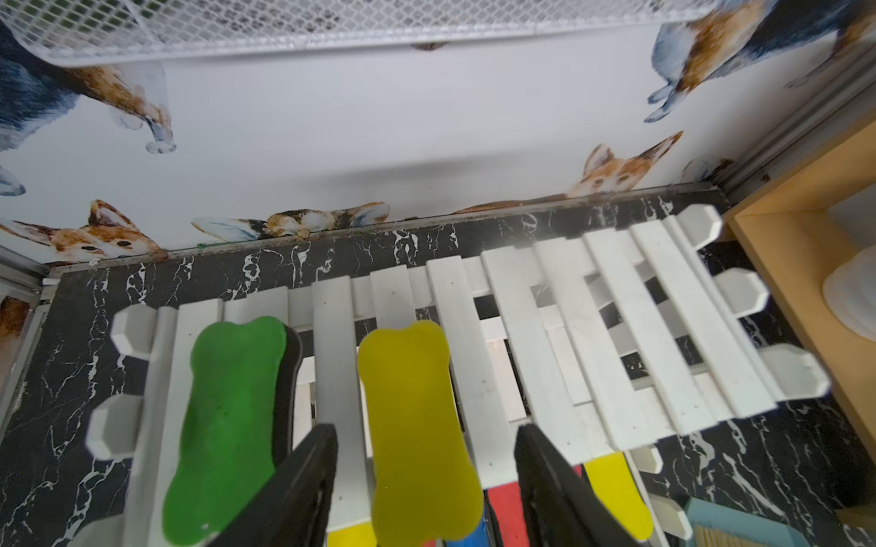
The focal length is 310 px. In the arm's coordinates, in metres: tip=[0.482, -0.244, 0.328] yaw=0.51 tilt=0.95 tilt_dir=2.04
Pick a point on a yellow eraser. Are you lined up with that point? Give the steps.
Yellow eraser: at (417, 403)
Going straight down, the gripper lands at: (427, 440)
Gap right in the image: about -0.003 m
Gap up in the image: about 0.011 m
Image right, in the arm's axes = (cos(yaw), sin(yaw)) = (cos(0.51), sin(0.51)) = (0.873, 0.488)
Image up, in the arm's axes = (-sin(yaw), cos(yaw)) = (-0.488, 0.873)
Move = gap right * image right + gap up * image up = -0.003 * (0.873, 0.488) + 0.011 * (-0.488, 0.873) = (-0.008, 0.008) m
Goal = tip + move = (0.482, -0.244) + (-0.008, 0.008) = (0.474, -0.236) m
Length of the move = sqrt((-0.008)^2 + 0.008^2) = 0.011 m
Lined up (within 0.02 m)? 0.011 < 0.02, so yes
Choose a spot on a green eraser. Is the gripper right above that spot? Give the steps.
Green eraser: at (226, 426)
Going straight down, the gripper lands at: (427, 440)
Gap right in the image: about -0.072 m
Gap up in the image: about 0.005 m
Image right, in the arm's axes = (cos(yaw), sin(yaw)) = (cos(0.51), sin(0.51)) = (0.873, 0.488)
Image up, in the arm's axes = (-sin(yaw), cos(yaw)) = (-0.488, 0.873)
Move = gap right * image right + gap up * image up = -0.072 * (0.873, 0.488) + 0.005 * (-0.488, 0.873) = (-0.065, -0.031) m
Goal = tip + move = (0.482, -0.244) + (-0.065, -0.031) = (0.417, -0.275) m
Length of the move = sqrt((-0.065)^2 + (-0.031)^2) = 0.072 m
Lined up (within 0.02 m)? 0.072 >= 0.02, so no
